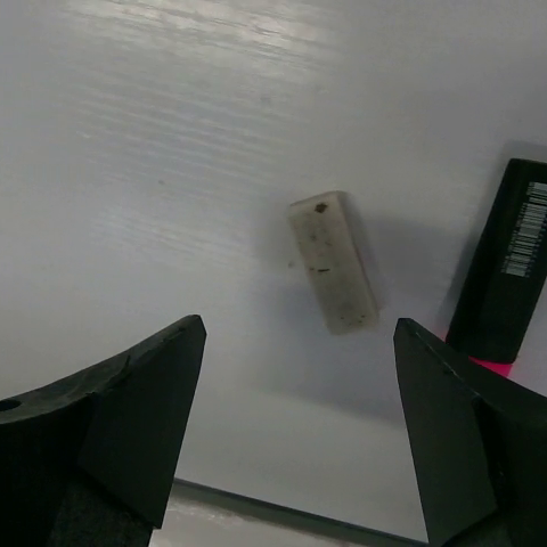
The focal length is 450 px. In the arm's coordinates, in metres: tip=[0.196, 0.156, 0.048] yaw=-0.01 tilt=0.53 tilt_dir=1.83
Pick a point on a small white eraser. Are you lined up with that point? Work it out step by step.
Small white eraser: at (318, 219)
Going straight down, the gripper lands at: (309, 296)
Gap right in the image ~ 0.004 m
Gap up in the image ~ 0.031 m
Image right, in the arm's axes = (cos(yaw), sin(yaw)) = (cos(-0.01), sin(-0.01)) = (1.000, -0.010)
Image up, in the arm's axes = (-sin(yaw), cos(yaw)) = (0.010, 1.000)
Move = gap right * image right + gap up * image up = 0.004 * (1.000, -0.010) + 0.031 * (0.010, 1.000) = (0.004, 0.031) m
Goal = tip + move = (0.196, 0.156) + (0.004, 0.031) = (0.200, 0.187) m
Length of the move = sqrt(0.004**2 + 0.031**2) = 0.031 m
Lined up (within 0.02 m)? 0.031 >= 0.02, so no
